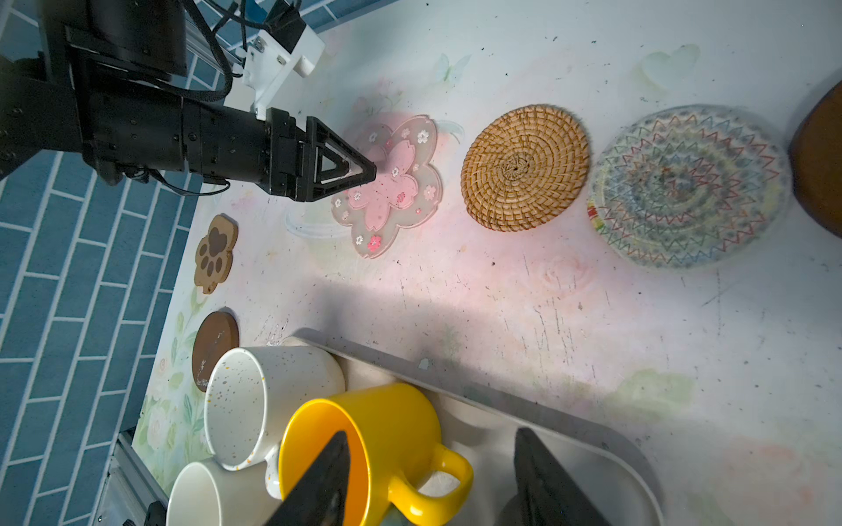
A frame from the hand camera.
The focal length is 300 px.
Looking at this photo, which direction (right or left) should the gripper shift to avoid the speckled cream mug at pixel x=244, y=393?
=> right
To narrow the gripper's gap from the pale woven round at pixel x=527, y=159, is a move to the left or to the right needed?
=> right
Relative to where the pale woven round is in the frame, is the speckled cream mug up or down?
=> down
